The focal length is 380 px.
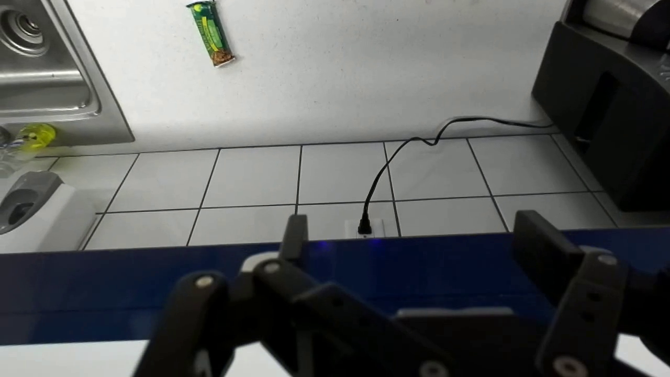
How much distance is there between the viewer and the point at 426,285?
0.848ft

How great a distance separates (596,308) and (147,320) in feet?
0.819

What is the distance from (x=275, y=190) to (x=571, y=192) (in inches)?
24.27

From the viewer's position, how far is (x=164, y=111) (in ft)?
2.865

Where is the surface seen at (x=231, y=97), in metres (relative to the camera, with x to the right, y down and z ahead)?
(-0.239, -0.193, 0.851)

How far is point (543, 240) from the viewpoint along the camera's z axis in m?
0.135

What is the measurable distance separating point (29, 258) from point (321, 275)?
22.3 cm

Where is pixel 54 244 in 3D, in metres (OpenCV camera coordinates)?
(-0.505, 0.108, 0.680)

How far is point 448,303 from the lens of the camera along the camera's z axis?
24.9 cm

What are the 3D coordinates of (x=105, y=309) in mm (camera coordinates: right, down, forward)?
(-155, 84, 254)

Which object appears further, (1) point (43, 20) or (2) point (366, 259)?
(1) point (43, 20)

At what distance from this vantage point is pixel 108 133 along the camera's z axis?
90.6cm

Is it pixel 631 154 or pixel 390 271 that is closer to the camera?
pixel 390 271

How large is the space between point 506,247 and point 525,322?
0.204 m

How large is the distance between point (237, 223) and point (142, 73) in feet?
1.252

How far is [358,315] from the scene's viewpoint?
87 millimetres

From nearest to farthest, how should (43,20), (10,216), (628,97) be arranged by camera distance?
(628,97) < (10,216) < (43,20)

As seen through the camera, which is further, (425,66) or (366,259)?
(425,66)

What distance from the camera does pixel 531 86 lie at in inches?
33.33

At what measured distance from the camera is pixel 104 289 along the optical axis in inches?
10.46

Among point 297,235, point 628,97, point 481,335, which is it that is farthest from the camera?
point 628,97

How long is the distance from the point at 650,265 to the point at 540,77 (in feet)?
2.119

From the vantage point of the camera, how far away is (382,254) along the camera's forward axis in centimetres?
27.8
